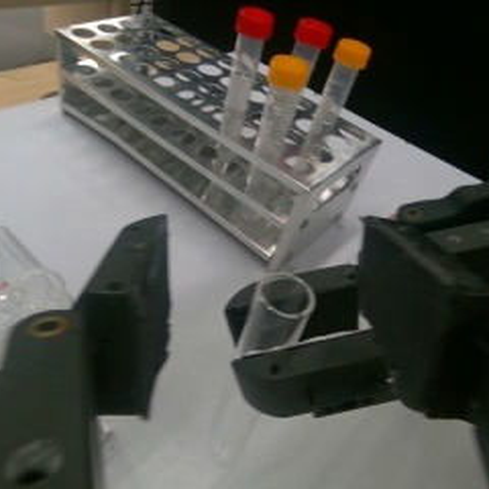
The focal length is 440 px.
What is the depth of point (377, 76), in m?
1.011
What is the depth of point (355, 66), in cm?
28.2
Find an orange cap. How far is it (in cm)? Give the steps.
Pixel: (288, 66)
Edge pixels: (267, 72), (308, 72)
Span in pixels = 308 - 267 = 41 px
Physical span ~ 2.2 cm
Depth = focal length * physical span / span in pixels = 440 * 2.2 / 41 = 23.6 cm
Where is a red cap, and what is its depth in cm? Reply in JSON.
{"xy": [253, 25], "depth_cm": 25.8}
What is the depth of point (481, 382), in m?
0.073
